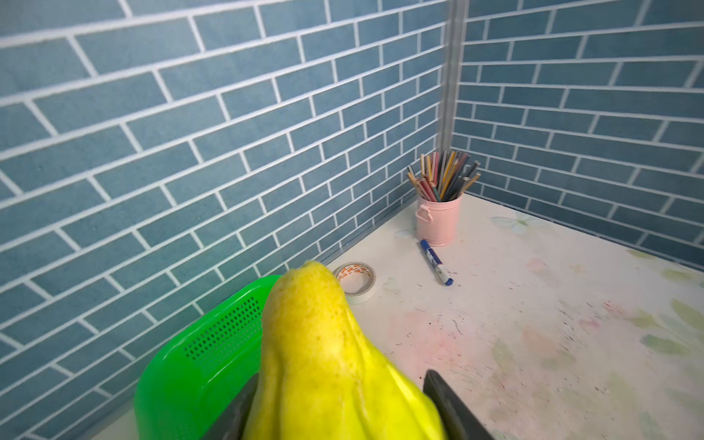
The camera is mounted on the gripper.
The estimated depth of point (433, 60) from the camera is 61.6 cm.
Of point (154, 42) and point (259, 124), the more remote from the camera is point (259, 124).
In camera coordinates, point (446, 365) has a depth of 39.8 cm.
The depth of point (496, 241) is 57.5 cm.
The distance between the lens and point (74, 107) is 28.2 cm.
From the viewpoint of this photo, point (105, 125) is 30.4 cm away.
